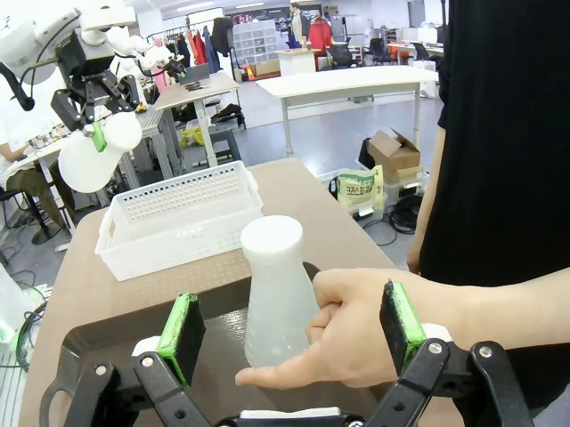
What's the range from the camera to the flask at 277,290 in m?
roughly 0.255 m
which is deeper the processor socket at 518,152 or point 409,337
not in the image
